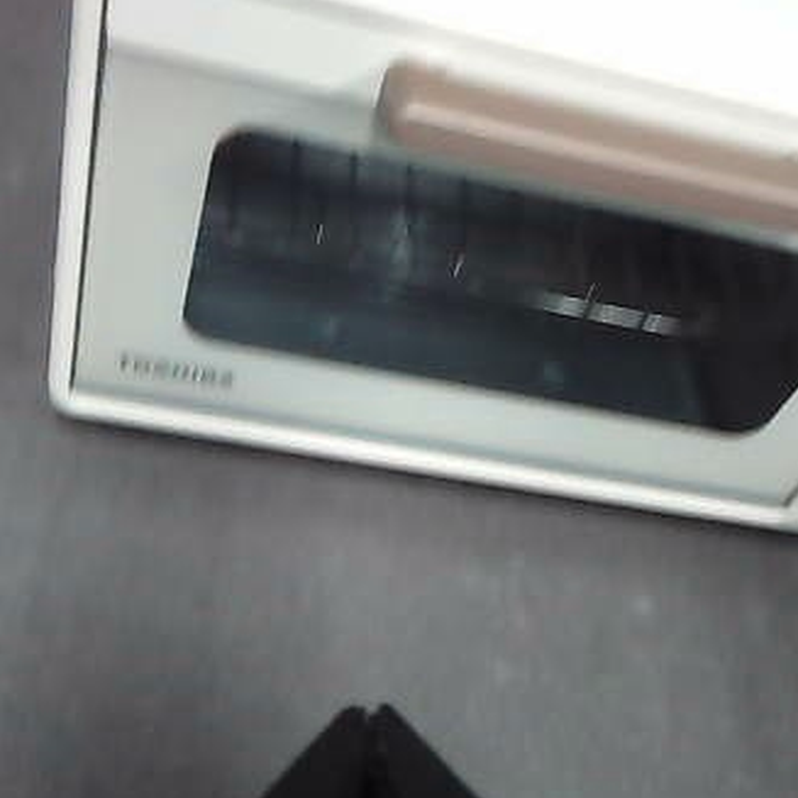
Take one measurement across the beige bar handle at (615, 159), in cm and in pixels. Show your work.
Physical size: about 2.0 cm
Edge pixels: (607, 196), (625, 121)
Apparent size = sqrt((625 - 607)^2 + (196 - 121)^2) = 77 px
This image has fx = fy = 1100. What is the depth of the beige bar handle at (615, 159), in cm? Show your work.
Distance = focal length * physical size / apparent size = 1100 * 2.0 / 77 = 28.6 cm
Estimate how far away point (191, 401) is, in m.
0.410
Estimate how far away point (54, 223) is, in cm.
49.8
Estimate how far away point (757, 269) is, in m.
0.360
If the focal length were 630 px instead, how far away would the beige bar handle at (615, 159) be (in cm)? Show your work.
Distance = focal length * physical size / apparent size = 630 * 2.0 / 77 = 16.4 cm
